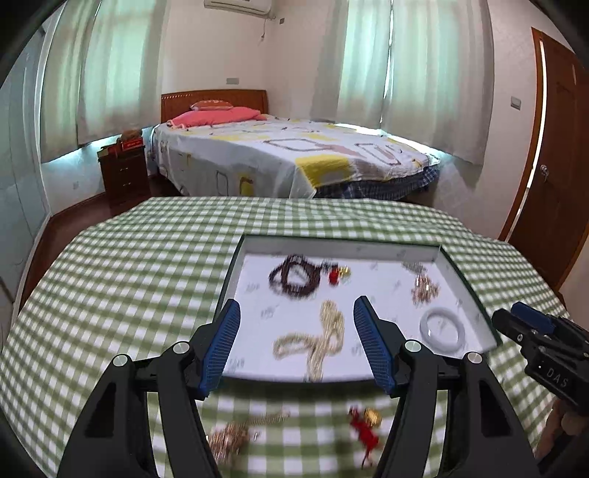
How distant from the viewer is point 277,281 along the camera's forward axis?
0.295 meters

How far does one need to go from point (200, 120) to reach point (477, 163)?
7.500 ft

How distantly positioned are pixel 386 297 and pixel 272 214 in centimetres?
27.9

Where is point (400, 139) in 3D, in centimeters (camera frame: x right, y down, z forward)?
(84.1, -87.5, 157.1)

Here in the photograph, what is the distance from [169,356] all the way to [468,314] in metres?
0.349

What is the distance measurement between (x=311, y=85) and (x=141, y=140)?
1.788m

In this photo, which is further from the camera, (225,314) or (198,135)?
(198,135)

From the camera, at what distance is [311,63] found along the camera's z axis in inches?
72.09

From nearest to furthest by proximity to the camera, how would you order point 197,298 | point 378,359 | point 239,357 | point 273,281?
1. point 378,359
2. point 239,357
3. point 197,298
4. point 273,281

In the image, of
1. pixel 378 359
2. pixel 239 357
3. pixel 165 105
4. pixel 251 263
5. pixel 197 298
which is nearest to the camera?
pixel 378 359

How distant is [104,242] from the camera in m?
0.330

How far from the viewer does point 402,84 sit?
4.247 ft

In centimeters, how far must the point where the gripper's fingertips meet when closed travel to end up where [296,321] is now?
12.4

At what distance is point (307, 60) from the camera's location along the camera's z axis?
6.019 feet

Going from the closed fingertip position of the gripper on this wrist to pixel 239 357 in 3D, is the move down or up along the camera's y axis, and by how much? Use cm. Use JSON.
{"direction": "down", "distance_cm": 7.6}

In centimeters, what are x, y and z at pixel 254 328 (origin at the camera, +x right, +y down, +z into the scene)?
(-4.7, 8.9, 23.1)

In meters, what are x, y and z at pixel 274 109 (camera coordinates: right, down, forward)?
(-0.294, -1.725, 2.469)

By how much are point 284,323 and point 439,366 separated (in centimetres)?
19.3

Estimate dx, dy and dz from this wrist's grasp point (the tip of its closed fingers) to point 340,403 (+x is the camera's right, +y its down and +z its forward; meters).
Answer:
(0.040, 0.110, 0.037)

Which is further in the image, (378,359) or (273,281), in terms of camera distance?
(273,281)

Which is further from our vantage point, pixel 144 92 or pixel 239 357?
pixel 144 92

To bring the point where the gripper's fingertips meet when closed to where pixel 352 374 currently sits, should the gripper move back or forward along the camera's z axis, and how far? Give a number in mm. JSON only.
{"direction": "forward", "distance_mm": 62}

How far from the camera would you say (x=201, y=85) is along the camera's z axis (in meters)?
1.864

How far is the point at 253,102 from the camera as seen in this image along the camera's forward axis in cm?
235.9

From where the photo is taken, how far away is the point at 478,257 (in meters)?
0.384

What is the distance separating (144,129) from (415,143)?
2464 mm

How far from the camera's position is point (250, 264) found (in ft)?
1.044
